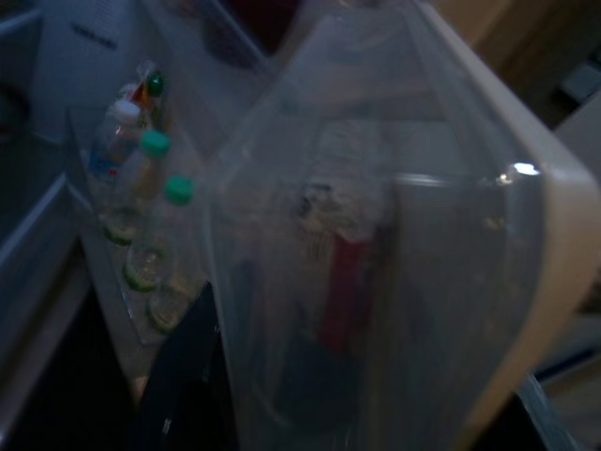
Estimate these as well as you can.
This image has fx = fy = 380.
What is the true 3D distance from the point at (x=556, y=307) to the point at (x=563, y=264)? Looks like 0.8 cm.
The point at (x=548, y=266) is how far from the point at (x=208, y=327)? ~6.4 cm
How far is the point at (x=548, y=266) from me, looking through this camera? Roughly 7.2 cm from the viewpoint.
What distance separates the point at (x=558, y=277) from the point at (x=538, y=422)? Approximately 2.6 cm.
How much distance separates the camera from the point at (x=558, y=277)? Roughly 7.1 cm.
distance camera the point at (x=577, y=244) It's about 7.3 cm away.
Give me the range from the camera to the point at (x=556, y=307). 6.9 cm.
